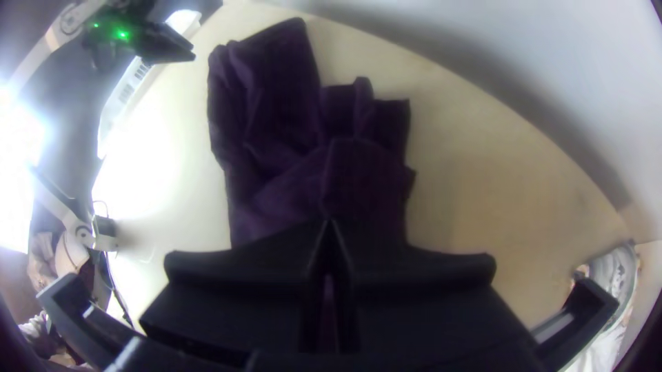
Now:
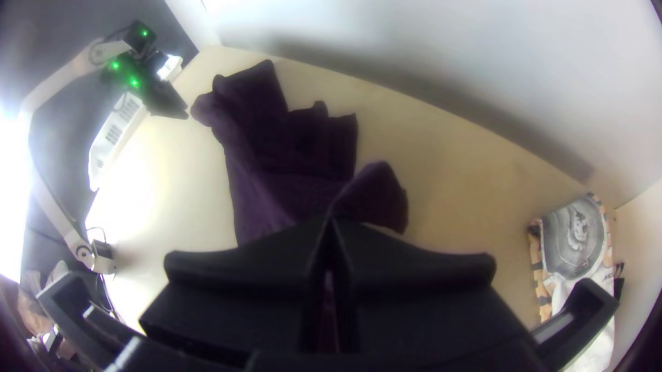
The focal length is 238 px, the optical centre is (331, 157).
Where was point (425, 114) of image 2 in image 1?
[491, 112]
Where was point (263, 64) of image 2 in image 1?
[290, 22]
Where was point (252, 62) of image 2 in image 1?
[277, 20]
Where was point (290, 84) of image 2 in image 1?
[327, 49]
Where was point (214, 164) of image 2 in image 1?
hidden
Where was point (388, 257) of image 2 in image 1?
on the gripper
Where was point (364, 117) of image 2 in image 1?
[419, 105]
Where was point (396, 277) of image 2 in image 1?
on the gripper
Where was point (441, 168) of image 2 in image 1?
[503, 187]
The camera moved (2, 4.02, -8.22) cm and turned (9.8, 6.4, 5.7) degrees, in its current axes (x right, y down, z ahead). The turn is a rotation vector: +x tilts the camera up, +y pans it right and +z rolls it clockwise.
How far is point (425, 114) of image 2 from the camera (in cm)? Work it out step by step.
In image 1: (491, 112)
Lens distortion: too large to triangulate
Estimated depth: about 36.4 cm
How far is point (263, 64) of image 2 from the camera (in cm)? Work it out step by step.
In image 1: (290, 22)
Lens distortion: too large to triangulate
Estimated depth: about 47.8 cm
